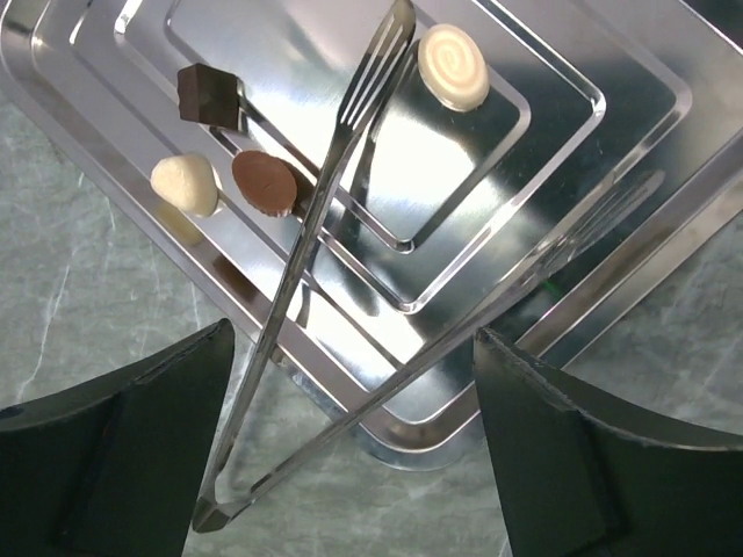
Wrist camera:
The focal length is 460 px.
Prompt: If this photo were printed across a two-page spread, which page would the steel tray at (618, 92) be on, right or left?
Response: right

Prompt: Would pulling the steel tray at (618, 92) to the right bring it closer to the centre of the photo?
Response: no

